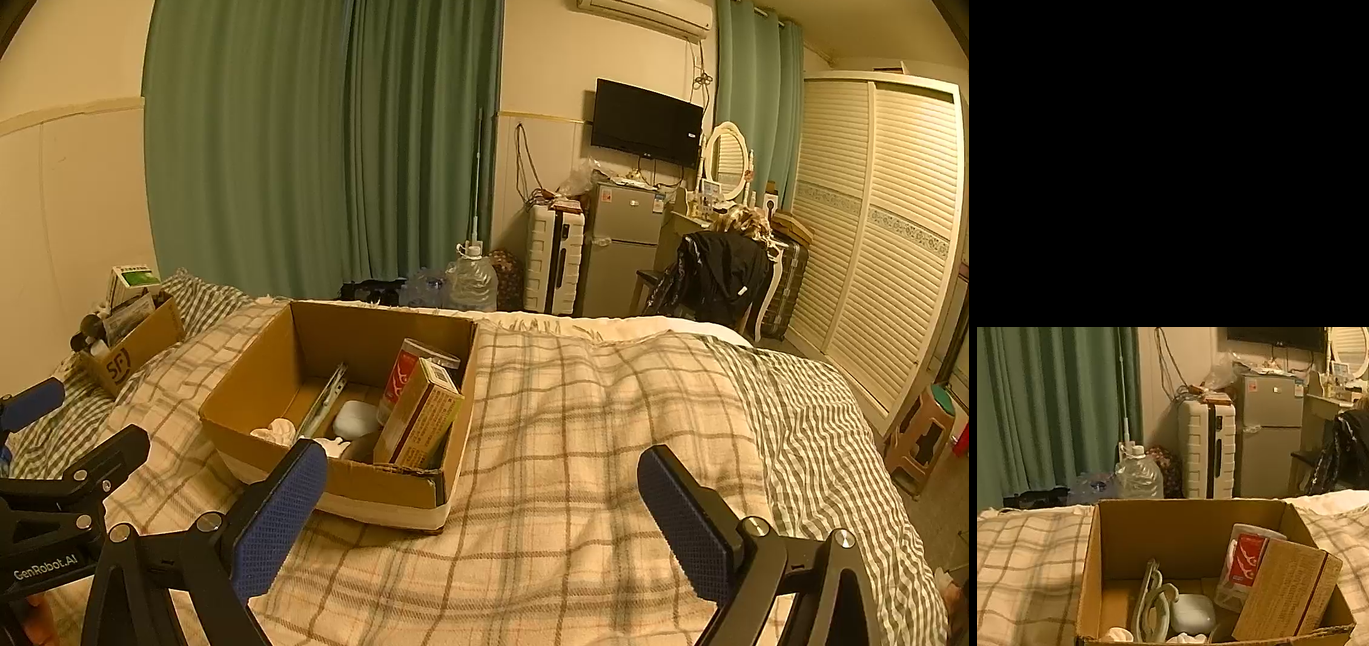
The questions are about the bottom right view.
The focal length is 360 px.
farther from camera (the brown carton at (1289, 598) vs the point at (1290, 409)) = The point at (1290, 409)
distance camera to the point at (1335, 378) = 7.3 ft
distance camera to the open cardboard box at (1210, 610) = 1.2 ft
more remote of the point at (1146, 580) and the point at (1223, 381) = The point at (1223, 381)
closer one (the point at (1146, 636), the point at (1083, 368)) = The point at (1146, 636)
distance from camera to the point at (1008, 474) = 7.2 ft
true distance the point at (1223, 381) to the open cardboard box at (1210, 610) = 6.3 ft
